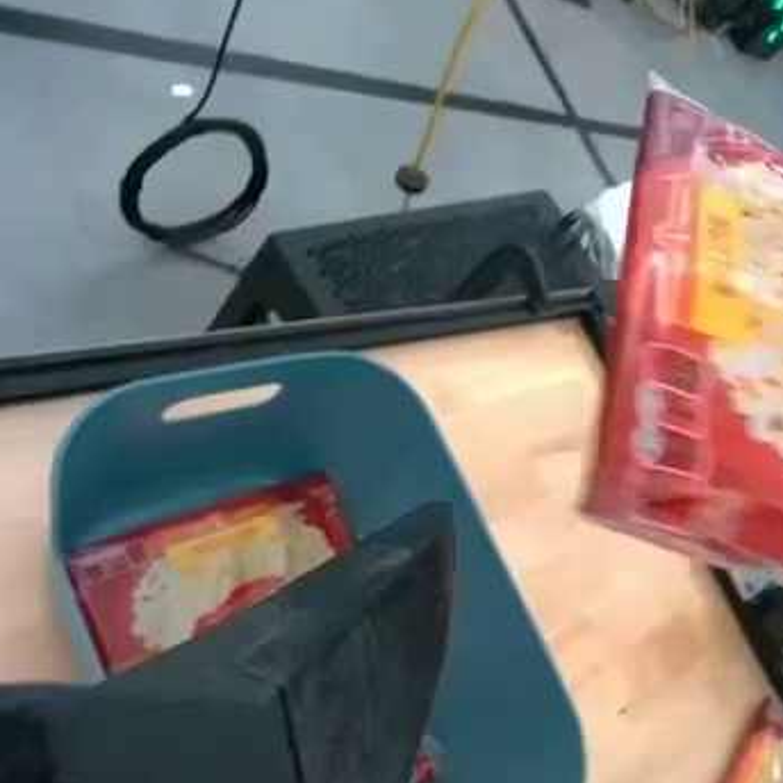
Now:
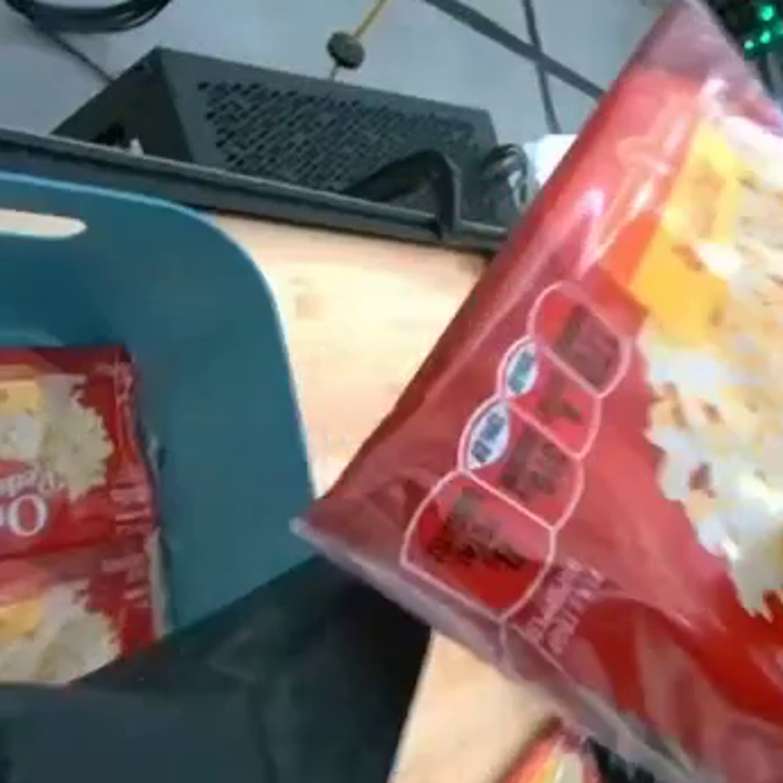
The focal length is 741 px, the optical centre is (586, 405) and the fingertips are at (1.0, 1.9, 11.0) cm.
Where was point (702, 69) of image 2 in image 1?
[688, 144]
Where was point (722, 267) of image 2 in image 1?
[748, 284]
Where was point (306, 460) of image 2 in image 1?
[484, 524]
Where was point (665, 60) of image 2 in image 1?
[661, 150]
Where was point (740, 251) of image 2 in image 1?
[757, 266]
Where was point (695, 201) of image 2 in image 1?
[714, 247]
